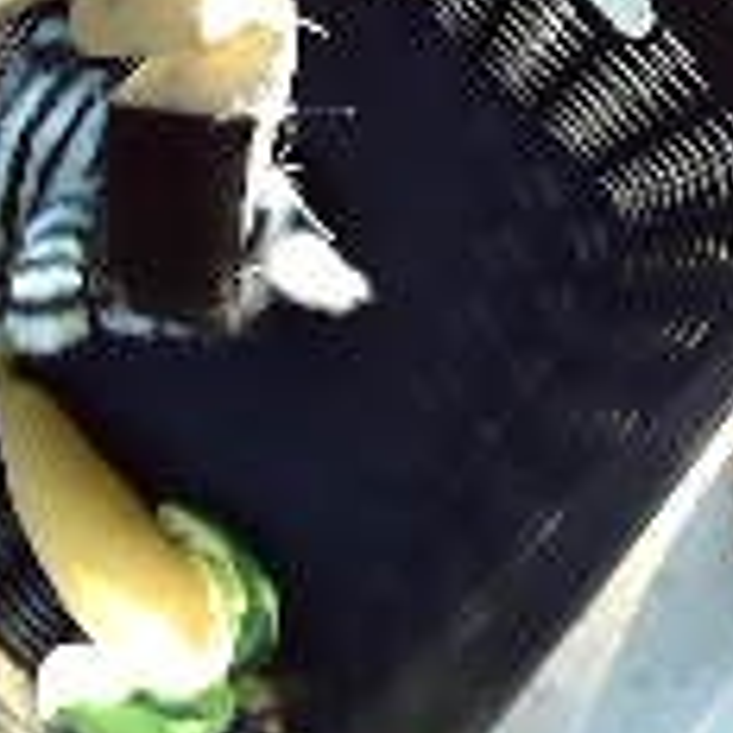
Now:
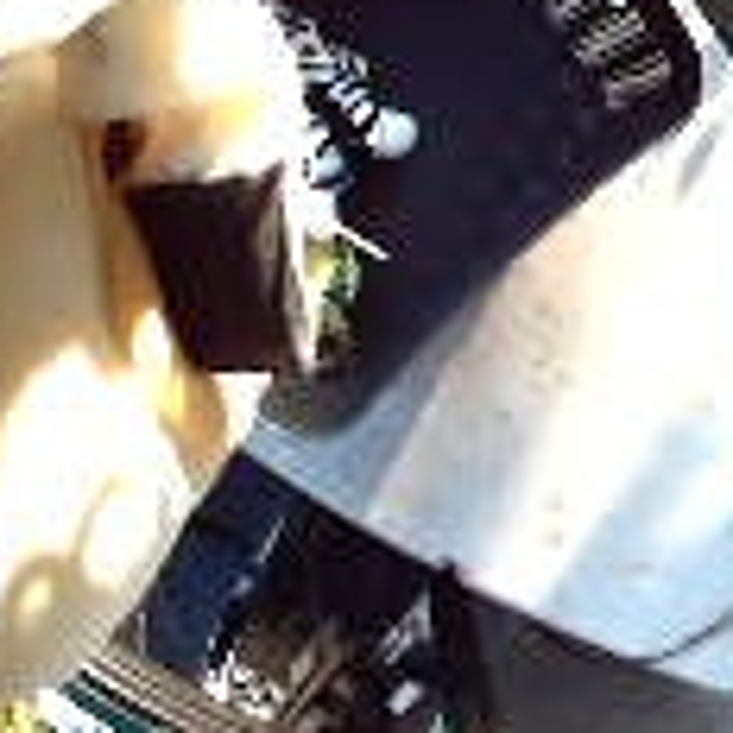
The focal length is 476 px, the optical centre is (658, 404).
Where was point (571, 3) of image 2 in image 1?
[547, 50]
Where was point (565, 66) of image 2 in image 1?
[547, 161]
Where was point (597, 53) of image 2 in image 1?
[601, 135]
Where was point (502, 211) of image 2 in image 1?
[487, 426]
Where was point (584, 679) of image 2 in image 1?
out of view
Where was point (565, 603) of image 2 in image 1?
out of view
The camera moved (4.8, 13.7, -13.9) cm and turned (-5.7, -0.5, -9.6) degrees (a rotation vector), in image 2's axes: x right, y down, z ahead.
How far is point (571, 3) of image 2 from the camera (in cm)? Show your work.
In image 1: (547, 50)
Lens distortion: too large to triangulate
Depth: about 29.3 cm
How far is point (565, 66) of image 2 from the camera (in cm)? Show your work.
In image 1: (547, 161)
Lens distortion: too large to triangulate
Depth: about 35.1 cm
